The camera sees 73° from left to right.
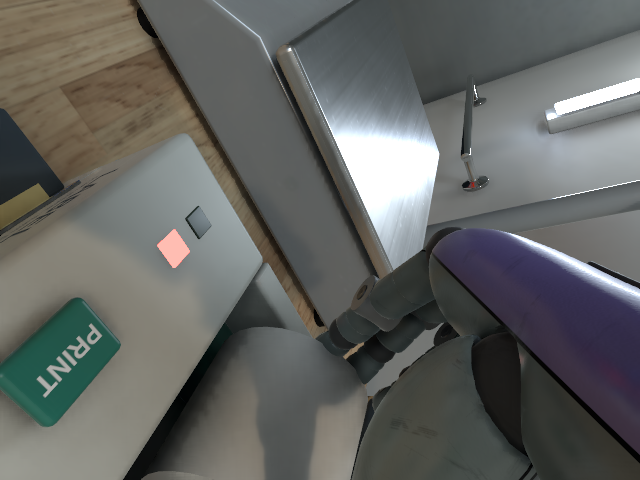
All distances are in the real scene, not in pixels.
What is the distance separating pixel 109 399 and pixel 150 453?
0.408 feet

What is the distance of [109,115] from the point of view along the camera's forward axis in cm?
26.5

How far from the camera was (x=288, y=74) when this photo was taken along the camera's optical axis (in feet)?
0.895

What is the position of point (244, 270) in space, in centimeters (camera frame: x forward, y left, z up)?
(19.3, 3.3, -1.3)

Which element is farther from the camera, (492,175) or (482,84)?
(482,84)

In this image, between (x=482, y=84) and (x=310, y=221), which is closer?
(x=310, y=221)

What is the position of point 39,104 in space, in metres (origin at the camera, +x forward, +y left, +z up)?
(0.228, 0.147, 0.071)

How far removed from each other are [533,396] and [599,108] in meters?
0.898

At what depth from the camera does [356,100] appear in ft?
1.135

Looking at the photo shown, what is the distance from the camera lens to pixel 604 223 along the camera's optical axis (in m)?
0.574

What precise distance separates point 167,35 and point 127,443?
0.259m

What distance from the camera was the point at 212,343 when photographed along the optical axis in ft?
0.692

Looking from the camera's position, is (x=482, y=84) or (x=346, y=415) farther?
(x=482, y=84)

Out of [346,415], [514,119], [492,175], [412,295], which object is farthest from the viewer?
[514,119]

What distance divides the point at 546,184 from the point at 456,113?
51.4cm

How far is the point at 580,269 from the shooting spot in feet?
0.273

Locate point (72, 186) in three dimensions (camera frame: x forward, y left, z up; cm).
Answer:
(17.7, 10.1, 2.2)

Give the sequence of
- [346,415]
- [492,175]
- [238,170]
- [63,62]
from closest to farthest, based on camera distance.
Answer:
[346,415], [63,62], [238,170], [492,175]

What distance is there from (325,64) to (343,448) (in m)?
0.245

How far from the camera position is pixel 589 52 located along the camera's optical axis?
1.107m

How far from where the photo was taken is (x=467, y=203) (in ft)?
2.496

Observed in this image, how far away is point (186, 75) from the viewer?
30.4 centimetres

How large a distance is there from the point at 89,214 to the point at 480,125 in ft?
3.368
